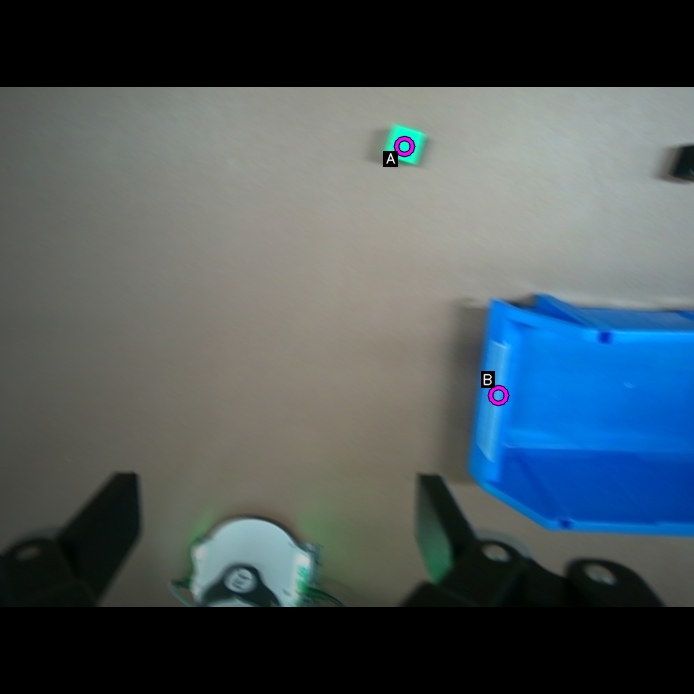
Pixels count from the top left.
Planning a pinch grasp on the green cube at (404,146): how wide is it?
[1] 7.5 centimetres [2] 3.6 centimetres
2
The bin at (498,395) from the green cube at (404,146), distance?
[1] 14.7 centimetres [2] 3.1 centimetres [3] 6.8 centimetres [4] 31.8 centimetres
4
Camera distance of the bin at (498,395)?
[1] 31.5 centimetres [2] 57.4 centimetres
2
